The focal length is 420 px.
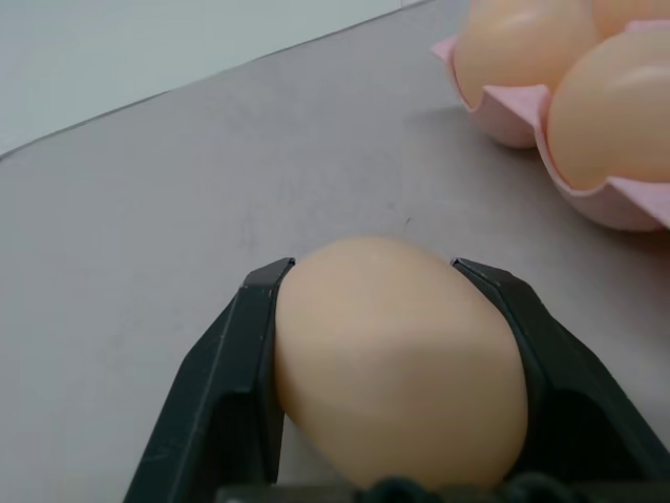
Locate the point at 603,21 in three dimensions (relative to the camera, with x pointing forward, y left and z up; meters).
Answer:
(0.122, -0.081, 0.069)

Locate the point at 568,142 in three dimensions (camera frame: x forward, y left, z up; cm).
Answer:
(9.0, -5.1, 2.4)

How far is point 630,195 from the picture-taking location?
79mm

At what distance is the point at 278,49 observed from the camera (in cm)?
21.2

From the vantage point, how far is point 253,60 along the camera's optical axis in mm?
208

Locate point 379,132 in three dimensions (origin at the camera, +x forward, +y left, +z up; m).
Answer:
(0.150, -0.016, 0.043)

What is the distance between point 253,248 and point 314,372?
2.52 inches

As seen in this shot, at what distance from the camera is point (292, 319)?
0.227 feet

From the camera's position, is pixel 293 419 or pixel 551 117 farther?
pixel 551 117

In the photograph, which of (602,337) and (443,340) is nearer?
(443,340)

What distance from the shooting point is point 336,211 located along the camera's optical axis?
126 mm

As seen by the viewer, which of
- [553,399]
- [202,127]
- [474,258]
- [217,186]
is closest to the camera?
[553,399]

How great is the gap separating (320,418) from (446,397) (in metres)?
0.02

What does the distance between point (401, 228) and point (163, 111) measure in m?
0.13

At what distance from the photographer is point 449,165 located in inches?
5.28

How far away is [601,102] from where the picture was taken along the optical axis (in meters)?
0.08

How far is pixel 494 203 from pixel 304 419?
0.280 feet

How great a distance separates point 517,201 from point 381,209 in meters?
0.04

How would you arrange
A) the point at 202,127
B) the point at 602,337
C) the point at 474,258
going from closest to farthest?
the point at 602,337
the point at 474,258
the point at 202,127

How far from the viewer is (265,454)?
6.3 centimetres

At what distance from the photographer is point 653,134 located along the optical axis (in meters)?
0.08

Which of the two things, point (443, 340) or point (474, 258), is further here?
point (474, 258)
